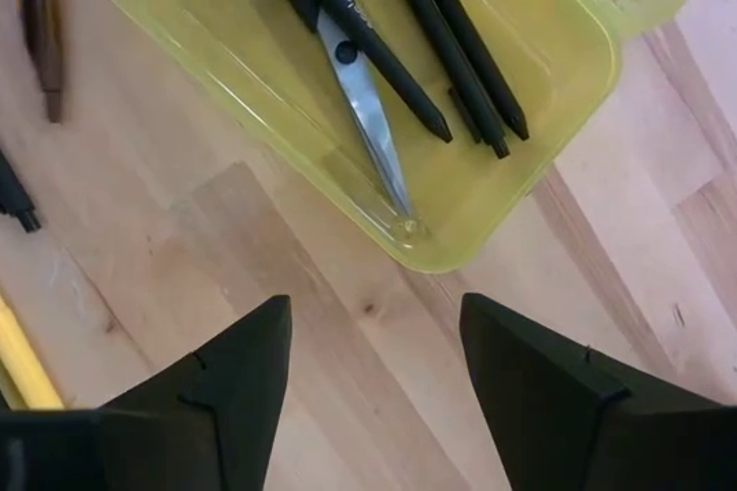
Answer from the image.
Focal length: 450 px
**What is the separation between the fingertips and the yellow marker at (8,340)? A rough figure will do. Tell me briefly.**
Approximately 18 centimeters.

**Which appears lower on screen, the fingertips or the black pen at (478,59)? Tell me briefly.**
In the photo, the fingertips appear lower than the black pen at (478,59).

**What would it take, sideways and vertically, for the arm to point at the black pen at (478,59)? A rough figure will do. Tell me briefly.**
Go 5 centimeters to the right and 6 centimeters up.

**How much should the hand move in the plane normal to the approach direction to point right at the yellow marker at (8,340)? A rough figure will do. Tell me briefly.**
You'd move 16 centimeters to the left and 5 centimeters down.

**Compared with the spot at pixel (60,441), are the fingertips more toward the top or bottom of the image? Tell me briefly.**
The fingertips are nearer the top of the image than the spot at pixel (60,441).

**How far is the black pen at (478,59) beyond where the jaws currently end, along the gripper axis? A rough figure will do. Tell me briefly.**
Estimated 14 centimeters.

